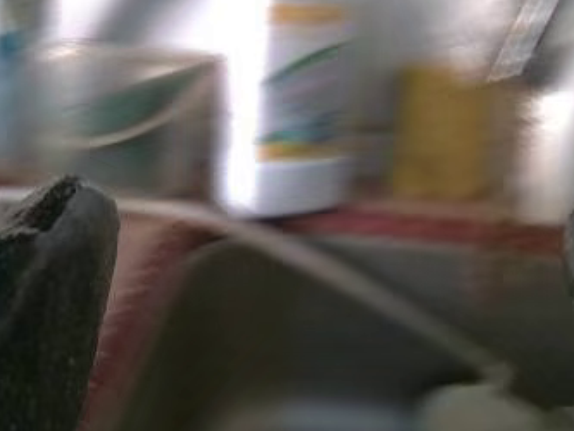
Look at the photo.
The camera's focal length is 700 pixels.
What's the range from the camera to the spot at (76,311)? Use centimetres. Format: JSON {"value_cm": 8.4}
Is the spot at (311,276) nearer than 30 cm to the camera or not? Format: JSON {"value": false}
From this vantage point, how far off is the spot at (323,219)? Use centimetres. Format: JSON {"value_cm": 44.3}
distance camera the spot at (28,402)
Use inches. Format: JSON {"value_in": 2.8}
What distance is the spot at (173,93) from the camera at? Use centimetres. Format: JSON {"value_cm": 40.3}
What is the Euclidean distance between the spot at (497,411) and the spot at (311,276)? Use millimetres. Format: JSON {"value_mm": 148}
